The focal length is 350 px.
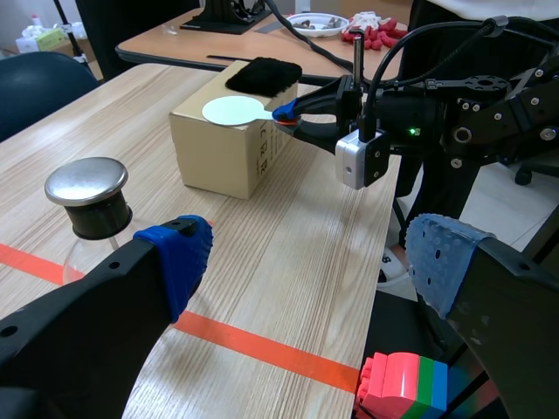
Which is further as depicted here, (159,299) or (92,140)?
(92,140)

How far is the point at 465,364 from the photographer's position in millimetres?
215

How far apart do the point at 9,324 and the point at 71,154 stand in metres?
0.526

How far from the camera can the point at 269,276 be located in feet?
1.156

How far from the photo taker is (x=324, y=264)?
0.364 m

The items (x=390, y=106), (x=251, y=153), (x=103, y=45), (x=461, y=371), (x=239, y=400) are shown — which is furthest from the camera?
(x=103, y=45)

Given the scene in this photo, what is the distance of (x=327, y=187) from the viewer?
45.5 cm

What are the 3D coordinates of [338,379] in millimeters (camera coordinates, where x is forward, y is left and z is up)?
(279, -46, -133)

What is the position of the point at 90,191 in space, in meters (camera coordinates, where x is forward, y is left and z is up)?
(0.210, 0.118, 0.015)

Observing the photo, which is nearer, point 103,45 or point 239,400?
point 239,400

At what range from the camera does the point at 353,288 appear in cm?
34.3

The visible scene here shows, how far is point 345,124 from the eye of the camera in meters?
0.333

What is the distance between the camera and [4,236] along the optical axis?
0.386 meters

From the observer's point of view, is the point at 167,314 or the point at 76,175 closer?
the point at 167,314

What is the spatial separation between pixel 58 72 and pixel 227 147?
0.473 metres

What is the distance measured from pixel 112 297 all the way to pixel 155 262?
0.018m

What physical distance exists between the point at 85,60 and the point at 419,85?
1863 mm

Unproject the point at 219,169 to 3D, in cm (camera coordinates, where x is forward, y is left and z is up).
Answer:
(41.4, 7.5, 5.6)

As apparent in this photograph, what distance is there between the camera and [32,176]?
0.467 meters

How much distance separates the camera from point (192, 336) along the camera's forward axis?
304 millimetres

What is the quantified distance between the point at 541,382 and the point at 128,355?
0.098 metres

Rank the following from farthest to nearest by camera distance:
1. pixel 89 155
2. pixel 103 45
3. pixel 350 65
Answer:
1. pixel 103 45
2. pixel 350 65
3. pixel 89 155

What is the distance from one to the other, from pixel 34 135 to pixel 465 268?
2.135 ft
